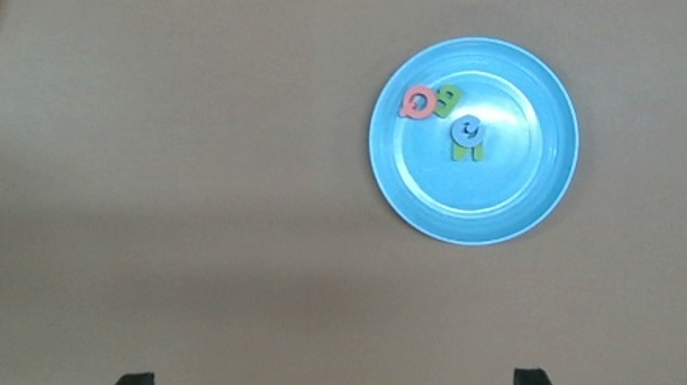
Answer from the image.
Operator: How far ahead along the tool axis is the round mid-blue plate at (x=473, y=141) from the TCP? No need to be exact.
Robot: ~0.43 meters.
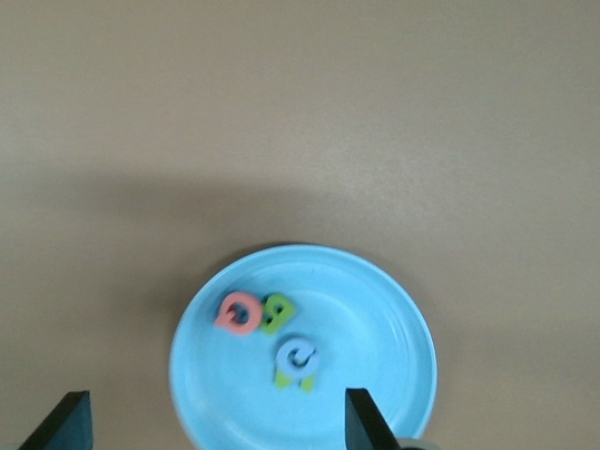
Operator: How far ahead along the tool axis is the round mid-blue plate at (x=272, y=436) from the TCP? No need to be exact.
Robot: ~0.17 meters.
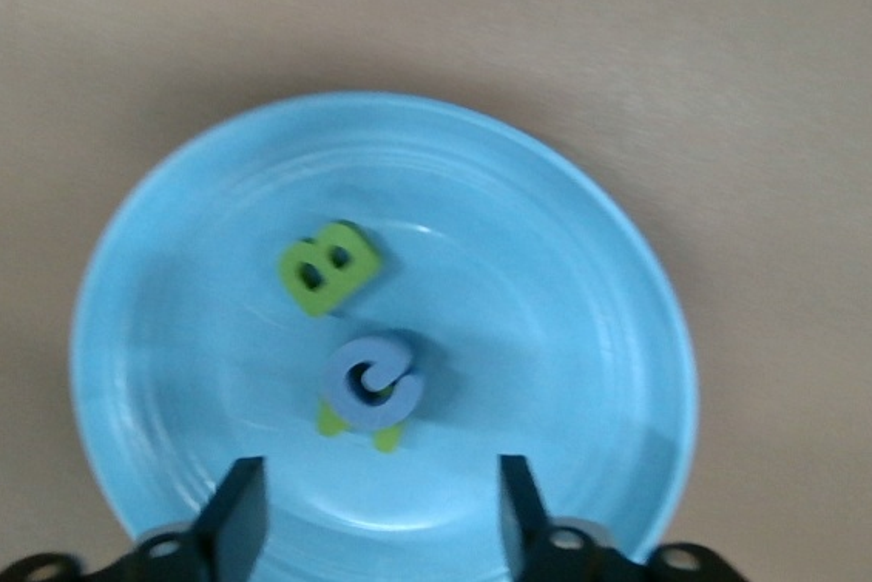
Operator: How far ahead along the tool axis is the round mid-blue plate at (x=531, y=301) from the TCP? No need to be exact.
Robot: ~0.03 meters.
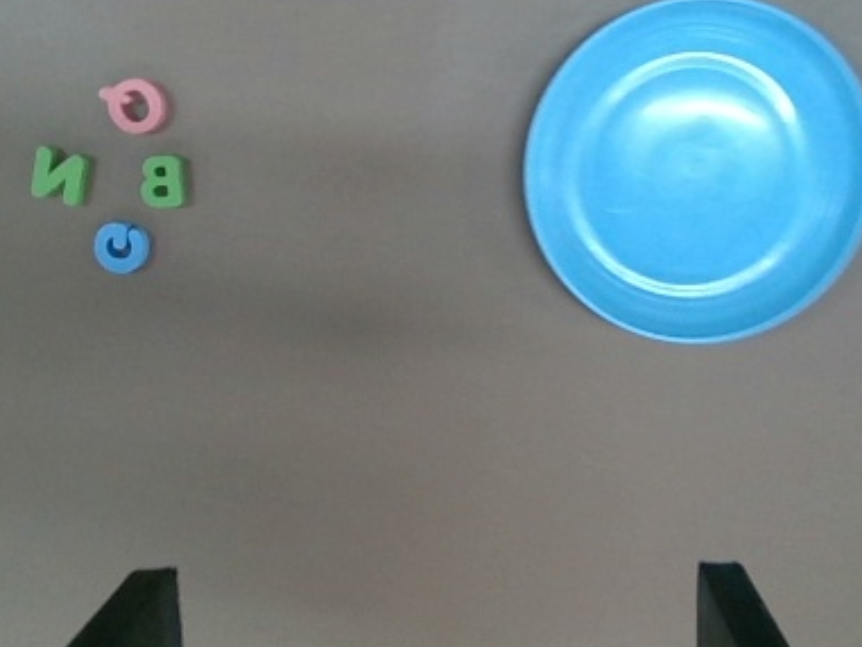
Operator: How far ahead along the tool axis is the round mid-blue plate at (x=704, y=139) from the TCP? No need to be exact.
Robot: ~0.35 meters.
